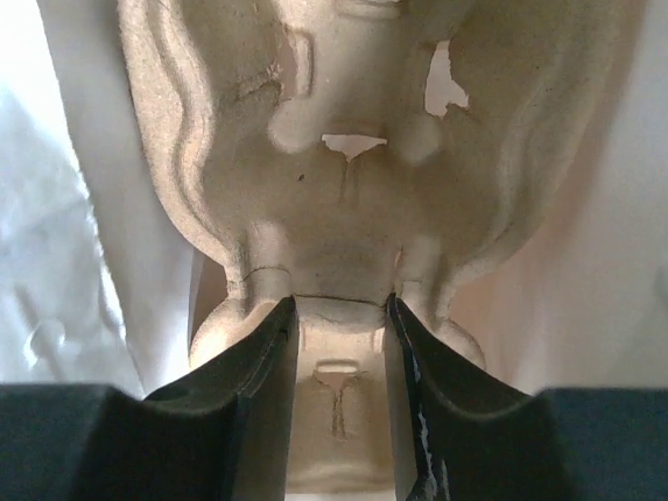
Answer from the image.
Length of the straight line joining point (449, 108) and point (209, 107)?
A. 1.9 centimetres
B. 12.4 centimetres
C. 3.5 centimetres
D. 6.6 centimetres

D

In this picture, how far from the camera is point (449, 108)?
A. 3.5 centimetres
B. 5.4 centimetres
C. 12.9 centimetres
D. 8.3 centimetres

C

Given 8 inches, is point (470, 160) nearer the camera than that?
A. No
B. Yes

B

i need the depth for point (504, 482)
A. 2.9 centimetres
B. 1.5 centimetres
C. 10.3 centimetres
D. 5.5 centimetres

A

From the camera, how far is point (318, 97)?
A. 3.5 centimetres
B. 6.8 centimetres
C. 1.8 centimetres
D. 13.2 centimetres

D

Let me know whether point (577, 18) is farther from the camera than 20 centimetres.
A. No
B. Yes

A

